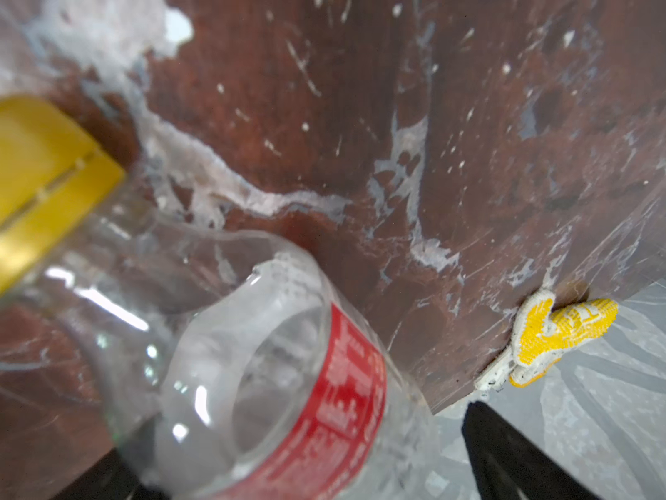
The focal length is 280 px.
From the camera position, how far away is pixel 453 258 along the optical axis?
148 millimetres

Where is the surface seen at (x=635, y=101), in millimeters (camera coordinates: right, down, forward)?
(136, -63, 134)

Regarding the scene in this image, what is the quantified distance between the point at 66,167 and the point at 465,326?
23.0 cm

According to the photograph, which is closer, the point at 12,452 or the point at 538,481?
the point at 538,481

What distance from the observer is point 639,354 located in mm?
409

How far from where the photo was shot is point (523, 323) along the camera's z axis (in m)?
0.242

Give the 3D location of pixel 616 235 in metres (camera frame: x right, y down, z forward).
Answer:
(0.221, -0.010, 0.231)

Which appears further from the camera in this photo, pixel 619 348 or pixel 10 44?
pixel 619 348

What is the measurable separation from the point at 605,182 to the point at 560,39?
112 millimetres

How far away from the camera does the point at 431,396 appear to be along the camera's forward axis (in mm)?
283

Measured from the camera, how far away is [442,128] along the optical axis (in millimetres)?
96

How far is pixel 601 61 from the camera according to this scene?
0.109 meters

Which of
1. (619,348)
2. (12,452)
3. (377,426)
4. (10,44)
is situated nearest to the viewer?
(10,44)

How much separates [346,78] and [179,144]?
0.144 ft

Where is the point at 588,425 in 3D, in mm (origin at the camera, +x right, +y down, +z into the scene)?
(321, 207, 368)

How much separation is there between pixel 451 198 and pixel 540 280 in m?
0.152

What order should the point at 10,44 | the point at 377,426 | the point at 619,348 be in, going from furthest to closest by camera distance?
the point at 619,348, the point at 377,426, the point at 10,44

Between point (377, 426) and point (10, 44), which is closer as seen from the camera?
point (10, 44)

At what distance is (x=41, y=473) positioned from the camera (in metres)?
0.111

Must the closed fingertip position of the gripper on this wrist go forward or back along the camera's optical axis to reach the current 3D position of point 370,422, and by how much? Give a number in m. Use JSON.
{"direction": "back", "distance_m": 0.022}

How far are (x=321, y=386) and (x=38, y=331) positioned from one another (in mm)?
84

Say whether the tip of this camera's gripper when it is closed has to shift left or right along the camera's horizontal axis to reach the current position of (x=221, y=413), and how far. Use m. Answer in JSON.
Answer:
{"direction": "left", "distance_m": 0.016}

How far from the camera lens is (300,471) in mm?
59

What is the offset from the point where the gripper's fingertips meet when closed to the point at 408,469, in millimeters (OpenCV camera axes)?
(31, 21, 5)

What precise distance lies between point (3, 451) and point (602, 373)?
1.909 ft

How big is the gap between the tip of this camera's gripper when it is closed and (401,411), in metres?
0.027

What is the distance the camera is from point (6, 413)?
0.087m
